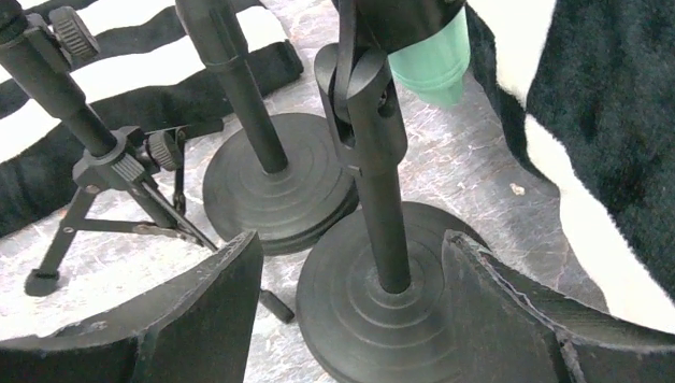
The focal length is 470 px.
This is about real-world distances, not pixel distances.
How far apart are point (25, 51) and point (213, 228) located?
0.507 feet

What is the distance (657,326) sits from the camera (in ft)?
0.514

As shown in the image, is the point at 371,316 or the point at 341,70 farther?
the point at 371,316

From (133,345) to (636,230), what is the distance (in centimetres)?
15.1

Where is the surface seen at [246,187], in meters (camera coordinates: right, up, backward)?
(-0.058, 0.002, -0.300)

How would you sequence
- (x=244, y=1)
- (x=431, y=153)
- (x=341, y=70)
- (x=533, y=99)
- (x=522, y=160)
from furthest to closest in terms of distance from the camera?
(x=244, y=1)
(x=431, y=153)
(x=522, y=160)
(x=533, y=99)
(x=341, y=70)

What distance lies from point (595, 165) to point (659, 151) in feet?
0.094

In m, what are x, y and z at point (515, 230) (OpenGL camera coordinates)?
(0.105, -0.023, -0.268)

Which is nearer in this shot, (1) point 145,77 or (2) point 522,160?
(2) point 522,160

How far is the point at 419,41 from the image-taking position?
0.140 metres

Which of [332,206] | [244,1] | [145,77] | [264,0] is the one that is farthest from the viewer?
[264,0]

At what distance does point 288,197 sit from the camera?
0.291 m

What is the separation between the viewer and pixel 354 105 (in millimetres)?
139

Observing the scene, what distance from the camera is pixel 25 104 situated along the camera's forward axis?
1.223 feet

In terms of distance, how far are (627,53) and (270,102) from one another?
0.278m

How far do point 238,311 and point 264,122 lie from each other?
6.48 inches

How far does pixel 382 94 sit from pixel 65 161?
0.919 ft

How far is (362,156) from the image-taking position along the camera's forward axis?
0.157 metres

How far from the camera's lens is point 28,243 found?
0.334m

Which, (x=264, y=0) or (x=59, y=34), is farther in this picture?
(x=264, y=0)

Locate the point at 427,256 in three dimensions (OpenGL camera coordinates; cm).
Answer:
(4.8, -3.5, -24.6)

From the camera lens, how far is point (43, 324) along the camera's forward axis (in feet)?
0.963

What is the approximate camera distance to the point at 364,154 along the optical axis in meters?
0.156
